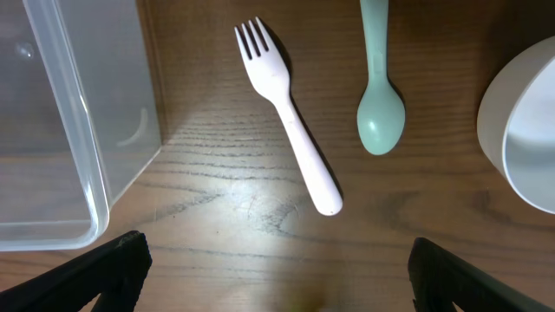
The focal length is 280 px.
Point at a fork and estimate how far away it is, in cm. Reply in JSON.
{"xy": [264, 65], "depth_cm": 18.4}
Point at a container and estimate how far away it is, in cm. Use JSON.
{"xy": [61, 203], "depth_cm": 24.0}
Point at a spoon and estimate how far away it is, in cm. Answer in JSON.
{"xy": [380, 115], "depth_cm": 19.5}
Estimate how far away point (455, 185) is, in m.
0.223
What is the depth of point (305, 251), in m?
0.252
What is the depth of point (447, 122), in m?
0.205
